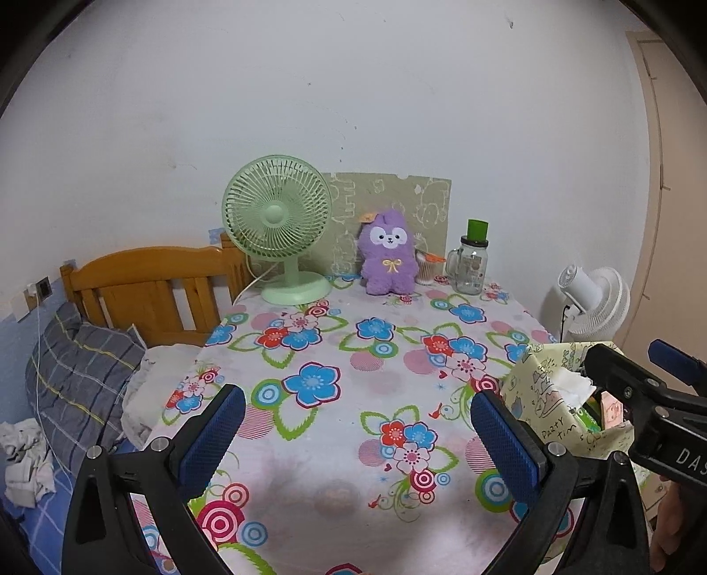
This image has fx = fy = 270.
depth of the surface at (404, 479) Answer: 9.6 in.
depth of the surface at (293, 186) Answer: 17.8 in.
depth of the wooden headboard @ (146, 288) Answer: 27.7 in.
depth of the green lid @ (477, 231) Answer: 23.2 in.
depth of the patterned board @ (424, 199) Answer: 26.8 in.
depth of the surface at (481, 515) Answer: 7.6 in.
